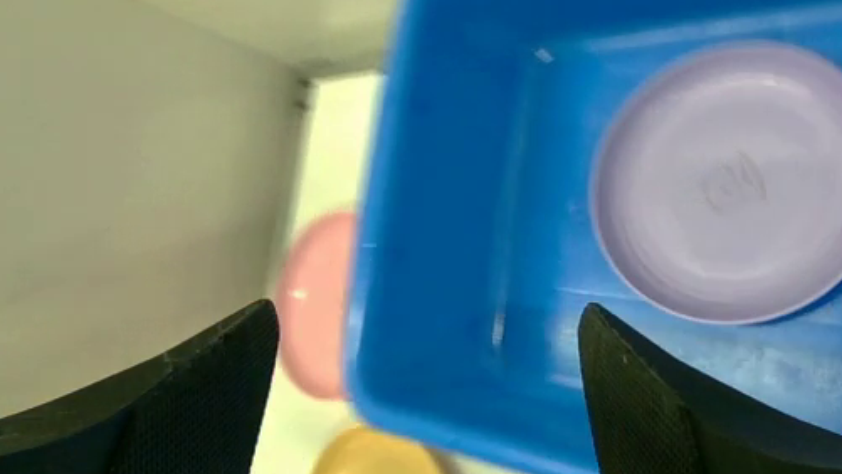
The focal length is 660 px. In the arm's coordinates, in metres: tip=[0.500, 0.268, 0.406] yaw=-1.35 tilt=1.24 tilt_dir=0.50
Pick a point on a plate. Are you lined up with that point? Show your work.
Plate: at (742, 175)
Going straight down, the gripper lands at: (803, 378)
Gap right in the picture ≈ -0.018 m
Gap up in the picture ≈ 0.139 m
Picture right, in the arm's axes = (cos(yaw), sin(yaw)) = (cos(-1.35), sin(-1.35)) = (0.219, -0.976)
Picture up, in the arm's axes = (-sin(yaw), cos(yaw)) = (0.976, 0.219)
Move = gap right × picture right + gap up × picture up = -0.018 × (0.219, -0.976) + 0.139 × (0.976, 0.219) = (0.132, 0.048) m
Goal = tip + move = (0.500, 0.268) + (0.132, 0.048) = (0.632, 0.316) m
Distance to move = √(0.132² + 0.048²) = 0.140 m
Lined up (within 0.02 m)? 0.140 ≥ 0.02, so no
